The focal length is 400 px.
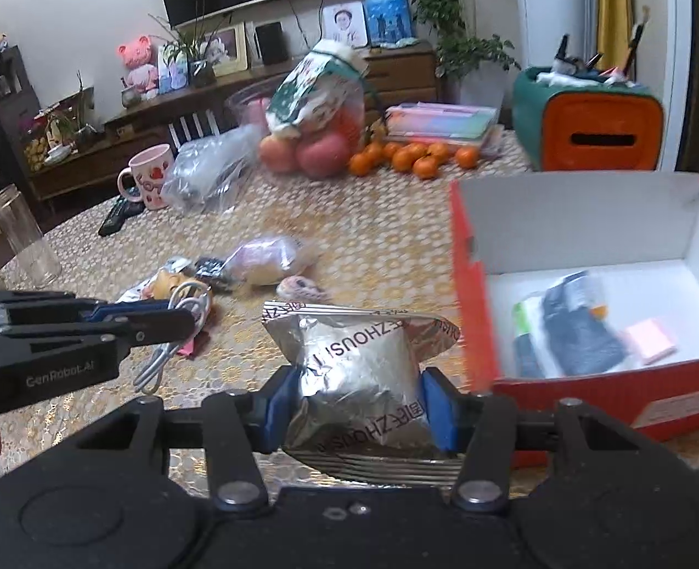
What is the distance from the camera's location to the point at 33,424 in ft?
1.097

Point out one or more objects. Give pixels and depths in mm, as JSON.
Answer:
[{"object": "sideboard", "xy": [402, 72], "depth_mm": 1522}, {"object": "mug", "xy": [148, 175], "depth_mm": 633}, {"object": "pink toy", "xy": [136, 66], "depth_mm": 1832}]

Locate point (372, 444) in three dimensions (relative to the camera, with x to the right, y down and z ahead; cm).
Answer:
(0.7, 5.3, 12.9)

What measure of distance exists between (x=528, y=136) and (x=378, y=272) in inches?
11.03

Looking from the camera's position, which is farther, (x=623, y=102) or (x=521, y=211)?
(x=623, y=102)

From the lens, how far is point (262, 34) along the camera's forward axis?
1696 mm

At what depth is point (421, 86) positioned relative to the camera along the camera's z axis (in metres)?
1.543

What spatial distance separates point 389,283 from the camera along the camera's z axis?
0.414 metres

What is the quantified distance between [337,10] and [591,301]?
1.953 meters

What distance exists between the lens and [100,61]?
1.821 metres

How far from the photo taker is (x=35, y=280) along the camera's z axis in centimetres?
55.5

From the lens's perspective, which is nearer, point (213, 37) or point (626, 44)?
point (626, 44)

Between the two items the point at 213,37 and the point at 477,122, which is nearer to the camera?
the point at 477,122

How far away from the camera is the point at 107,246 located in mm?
612

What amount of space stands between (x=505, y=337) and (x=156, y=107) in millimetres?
2000

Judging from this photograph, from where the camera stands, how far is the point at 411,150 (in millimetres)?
596

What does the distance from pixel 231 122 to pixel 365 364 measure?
210.6cm

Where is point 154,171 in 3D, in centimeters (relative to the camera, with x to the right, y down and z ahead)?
(-33.8, -19.3, 63.4)
